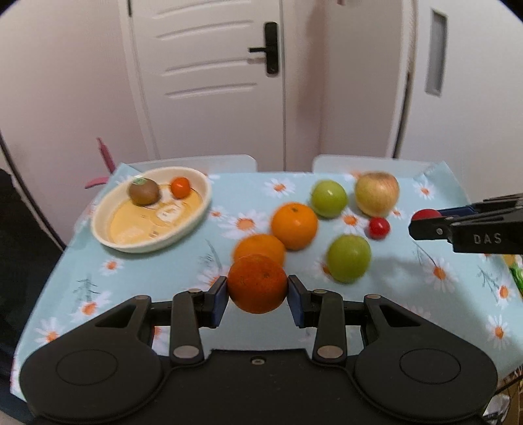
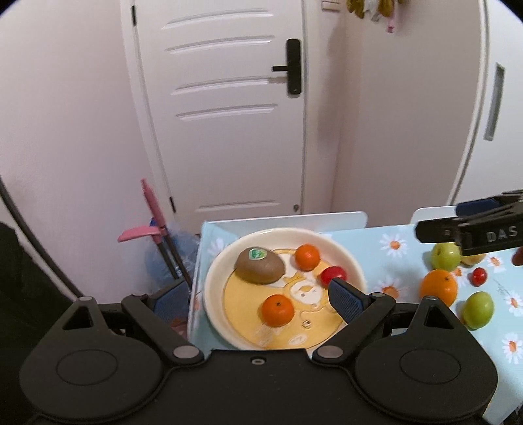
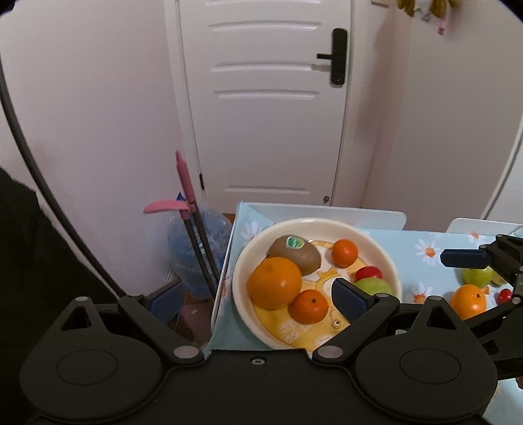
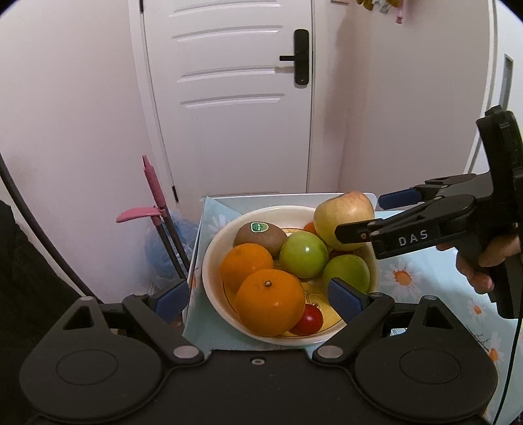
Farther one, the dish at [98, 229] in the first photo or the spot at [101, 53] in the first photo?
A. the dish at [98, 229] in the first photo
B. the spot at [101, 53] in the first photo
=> B.
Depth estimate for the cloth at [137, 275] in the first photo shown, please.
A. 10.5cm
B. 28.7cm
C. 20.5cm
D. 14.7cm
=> B.
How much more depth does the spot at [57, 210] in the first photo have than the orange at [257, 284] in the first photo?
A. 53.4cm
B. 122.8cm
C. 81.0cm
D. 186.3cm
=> A.
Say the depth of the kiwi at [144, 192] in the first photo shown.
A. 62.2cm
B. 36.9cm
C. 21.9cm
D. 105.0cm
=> B.
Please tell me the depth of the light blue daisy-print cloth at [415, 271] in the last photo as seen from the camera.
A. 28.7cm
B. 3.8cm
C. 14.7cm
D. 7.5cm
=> A.
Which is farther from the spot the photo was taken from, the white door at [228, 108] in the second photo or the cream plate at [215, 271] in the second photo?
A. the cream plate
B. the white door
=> B.
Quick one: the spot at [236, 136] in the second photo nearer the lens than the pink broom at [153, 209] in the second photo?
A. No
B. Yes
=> A.
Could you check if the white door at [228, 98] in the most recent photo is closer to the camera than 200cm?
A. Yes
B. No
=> A.
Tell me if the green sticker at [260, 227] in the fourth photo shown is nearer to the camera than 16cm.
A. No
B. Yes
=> A.
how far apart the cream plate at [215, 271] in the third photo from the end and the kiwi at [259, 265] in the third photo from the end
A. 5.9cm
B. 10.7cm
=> A.
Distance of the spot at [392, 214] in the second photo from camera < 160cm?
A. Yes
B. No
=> A.
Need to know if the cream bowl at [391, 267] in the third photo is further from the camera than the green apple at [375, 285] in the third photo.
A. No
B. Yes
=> B.
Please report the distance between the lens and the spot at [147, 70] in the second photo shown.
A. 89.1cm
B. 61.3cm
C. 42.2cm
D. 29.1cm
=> A.
